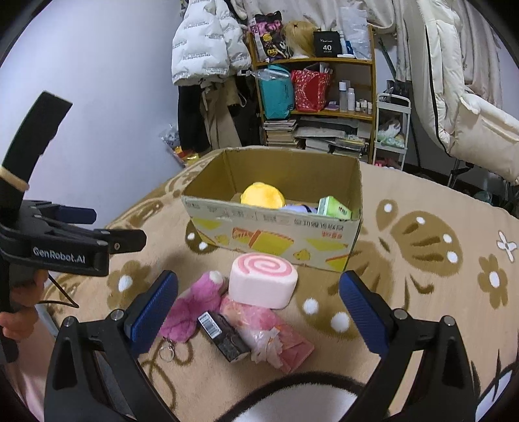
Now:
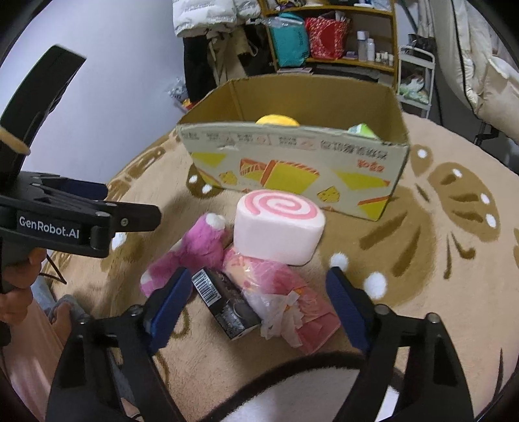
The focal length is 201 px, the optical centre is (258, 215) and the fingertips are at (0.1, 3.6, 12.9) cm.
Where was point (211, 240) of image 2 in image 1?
[213, 291]
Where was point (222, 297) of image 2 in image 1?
[222, 332]
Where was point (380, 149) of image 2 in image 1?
[338, 224]
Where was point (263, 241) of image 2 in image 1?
[251, 292]
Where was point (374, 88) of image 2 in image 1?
[343, 161]
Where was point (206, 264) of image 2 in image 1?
[208, 308]
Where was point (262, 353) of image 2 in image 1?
[254, 373]
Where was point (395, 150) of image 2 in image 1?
[349, 224]
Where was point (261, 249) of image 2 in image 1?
[250, 298]
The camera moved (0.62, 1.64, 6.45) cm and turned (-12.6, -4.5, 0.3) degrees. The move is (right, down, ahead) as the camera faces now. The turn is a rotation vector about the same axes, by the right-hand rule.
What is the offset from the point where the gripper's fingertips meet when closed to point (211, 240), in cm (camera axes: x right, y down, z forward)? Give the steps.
Same point in image 1: (213, 291)
Lens distortion: too large to triangulate
Depth by eye ~ 16.9 cm
Right of the camera ~ -4.1 cm
Down from the camera ~ 2.2 cm
From the fingertips = (right, down, depth) - fingertips = (-4.1, 2.2, 16.9) - (0.1, 3.6, 12.9) = (-4.2, -1.4, 4.0) cm
Between the fingers? no
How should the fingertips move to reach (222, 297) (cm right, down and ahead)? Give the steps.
Same point in image 1: (222, 332)
Lens distortion: too large to triangulate
Depth by eye ~ 14.6 cm
Right of the camera ~ -2.9 cm
Down from the camera ~ 6.4 cm
From the fingertips = (right, down, depth) - fingertips = (-2.9, 6.4, 14.6) - (0.1, 3.6, 12.9) = (-3.0, 2.8, 1.7) cm
Between the fingers? no
